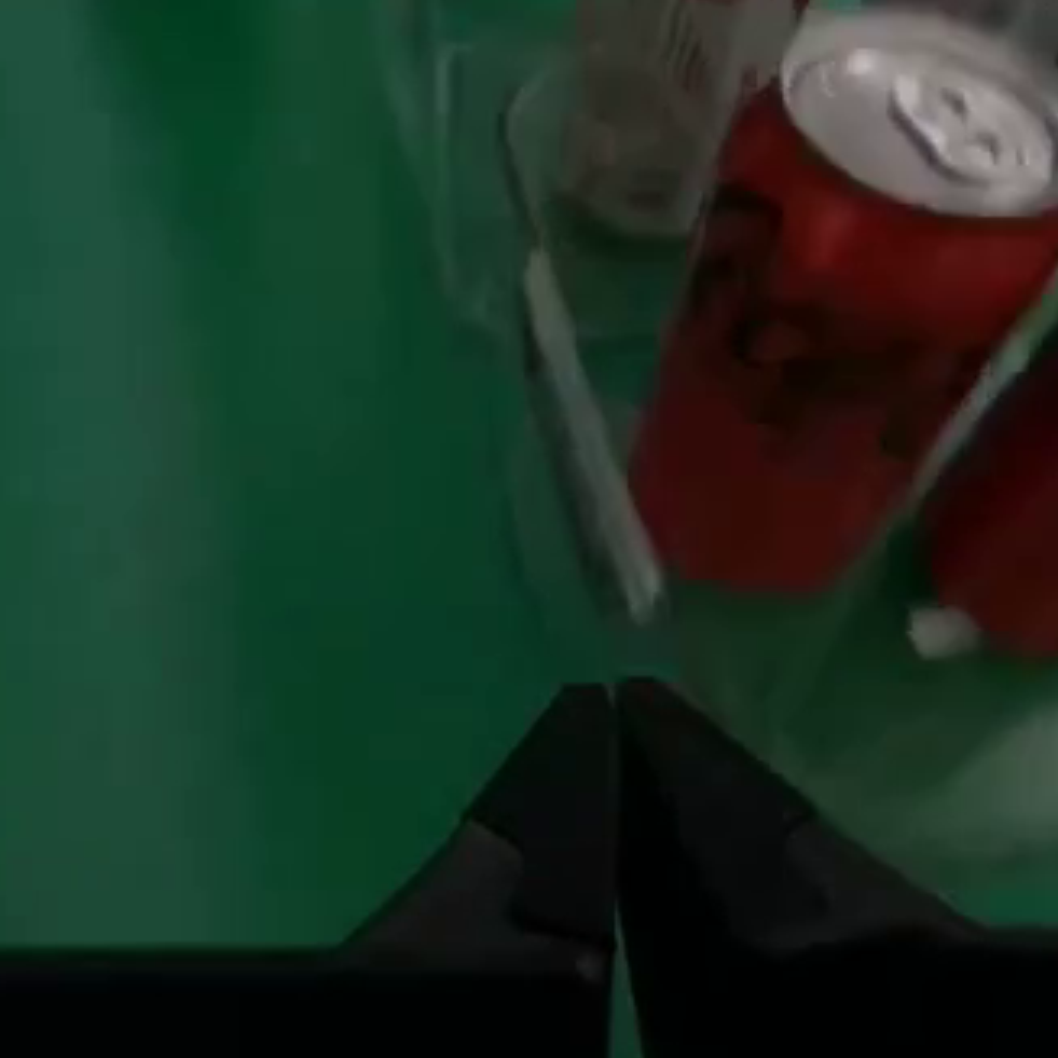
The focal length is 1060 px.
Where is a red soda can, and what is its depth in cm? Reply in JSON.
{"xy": [907, 150], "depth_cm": 17.1}
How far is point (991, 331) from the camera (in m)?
0.186
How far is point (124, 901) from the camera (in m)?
0.218
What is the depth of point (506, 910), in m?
0.063
